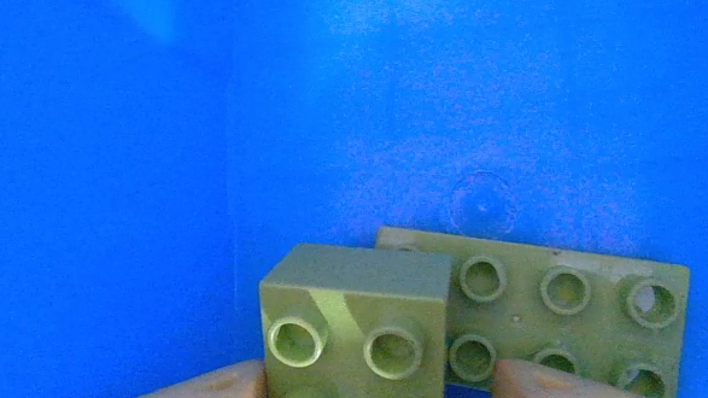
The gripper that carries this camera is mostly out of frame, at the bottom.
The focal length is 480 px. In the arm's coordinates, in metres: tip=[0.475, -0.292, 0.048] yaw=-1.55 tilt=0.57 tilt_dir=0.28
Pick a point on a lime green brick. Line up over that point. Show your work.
Lime green brick: pixel (355, 332)
Where the gripper would land: (383, 385)
Offset right in the image ~ -0.002 m
Offset up in the image ~ 0.013 m
Image right, in the arm's axes = (cos(yaw), sin(yaw)) = (cos(-1.55), sin(-1.55)) = (0.021, -1.000)
Image up, in the arm's axes = (-sin(yaw), cos(yaw)) = (1.000, 0.021)
Move = offset right * image right + offset up * image up = -0.002 * (0.021, -1.000) + 0.013 * (1.000, 0.021) = (0.013, 0.002) m
Goal = tip + move = (0.475, -0.292) + (0.013, 0.002) = (0.488, -0.290) m
Length of the move = sqrt(0.013**2 + 0.002**2) = 0.013 m
Lined up before moving (within 0.02 m)? 0.013 < 0.02, so yes
